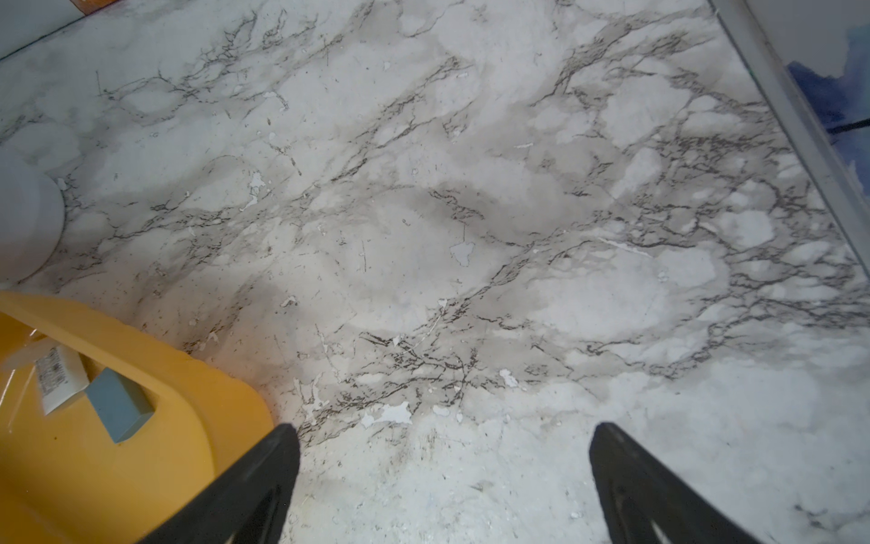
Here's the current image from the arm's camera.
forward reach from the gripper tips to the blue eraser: 85 mm
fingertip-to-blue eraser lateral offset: Left by 220 mm
